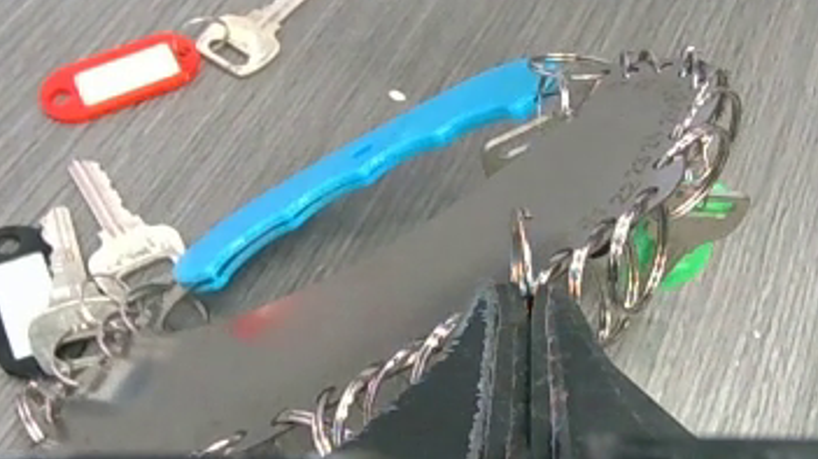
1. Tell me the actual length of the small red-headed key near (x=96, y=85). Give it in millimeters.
It comes to about 48 millimeters.
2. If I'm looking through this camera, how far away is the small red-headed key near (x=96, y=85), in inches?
I'd estimate 11.1 inches.
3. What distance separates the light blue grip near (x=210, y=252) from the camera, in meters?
The depth is 0.248 meters.
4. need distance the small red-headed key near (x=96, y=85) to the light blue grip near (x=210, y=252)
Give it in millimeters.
Roughly 77 millimeters in a straight line.
